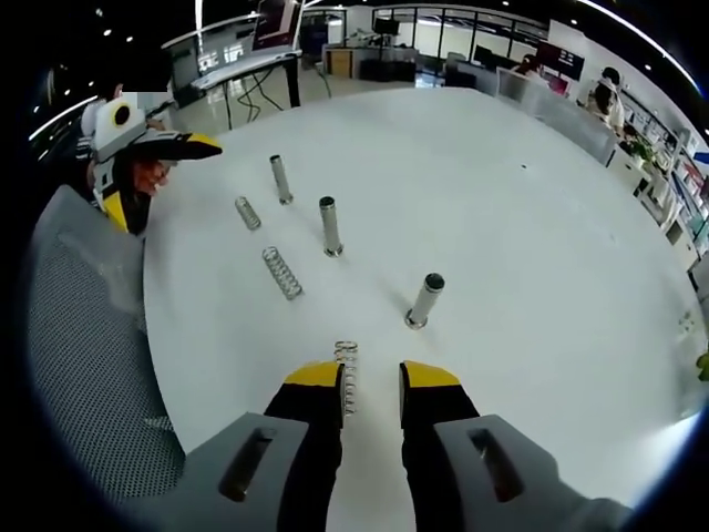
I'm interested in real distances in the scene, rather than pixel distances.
The distance from pixel (400, 191) to pixel (406, 268) is 4 inches.
Looking through the camera, pixel (542, 166) is about 14 inches away.
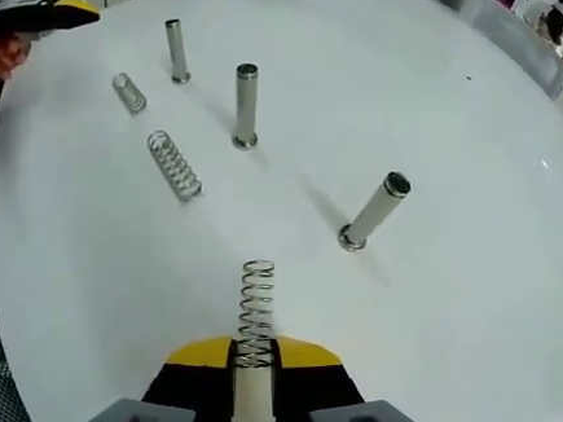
The distance from pixel (370, 145) to pixel (89, 185) is 8 inches.
Looking through the camera, pixel (460, 99) is about 11 inches away.
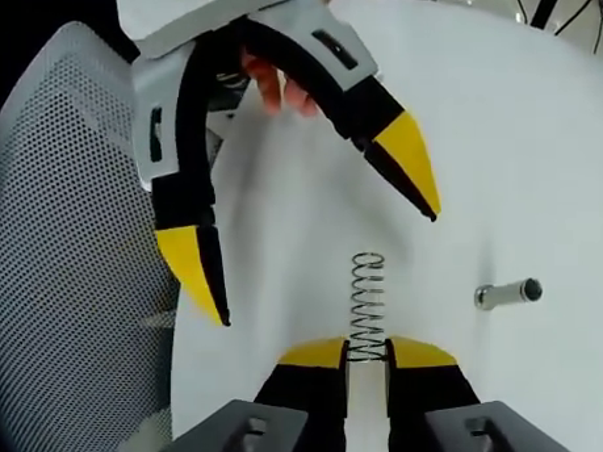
The distance from pixel (507, 188) to pixel (403, 283) is 4 inches.
Looking through the camera, pixel (156, 72) is about 4 inches away.
